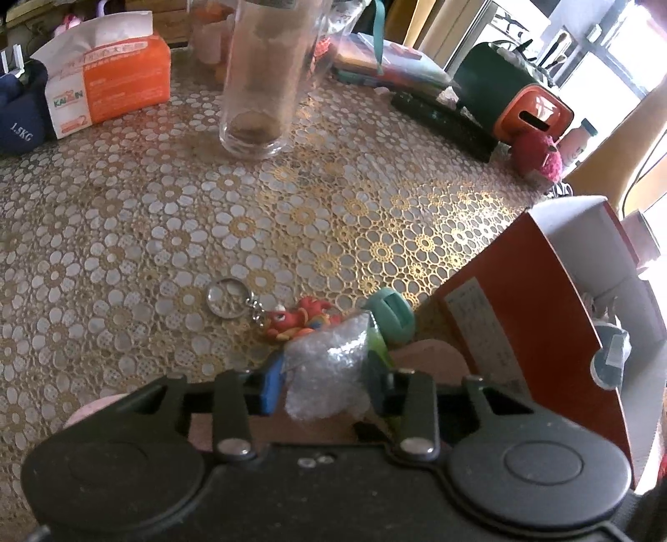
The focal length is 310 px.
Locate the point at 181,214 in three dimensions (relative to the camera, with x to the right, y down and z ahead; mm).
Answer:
(-107, -51, 207)

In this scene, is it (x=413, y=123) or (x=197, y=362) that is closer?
(x=197, y=362)

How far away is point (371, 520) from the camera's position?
4.1 cm

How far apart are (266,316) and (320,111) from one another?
0.829 feet

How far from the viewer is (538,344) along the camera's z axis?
0.525 feet

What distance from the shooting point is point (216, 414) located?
7.2 cm

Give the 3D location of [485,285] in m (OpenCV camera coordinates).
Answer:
(0.107, 0.001, 0.190)

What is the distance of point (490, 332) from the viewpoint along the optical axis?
194 mm

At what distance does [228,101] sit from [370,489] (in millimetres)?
256

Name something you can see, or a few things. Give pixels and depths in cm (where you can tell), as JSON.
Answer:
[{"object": "green-and-orange case", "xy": [512, 96], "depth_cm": 33.1}, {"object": "orange tissue pack", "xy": [112, 84], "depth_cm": 19.2}, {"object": "pink plush", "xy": [537, 156], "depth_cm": 36.7}, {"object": "tall glass jar", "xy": [259, 84]}, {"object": "blue dumbbell", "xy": [16, 112]}, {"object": "red figure keychain", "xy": [300, 319], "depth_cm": 18.4}]

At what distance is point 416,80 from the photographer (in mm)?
384

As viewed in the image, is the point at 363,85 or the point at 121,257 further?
the point at 363,85

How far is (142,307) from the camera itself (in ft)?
0.556

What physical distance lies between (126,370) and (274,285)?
4.37 inches

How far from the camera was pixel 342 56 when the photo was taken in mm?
339

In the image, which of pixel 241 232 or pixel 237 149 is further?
pixel 237 149

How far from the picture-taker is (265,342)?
184 millimetres

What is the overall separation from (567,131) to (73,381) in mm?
741
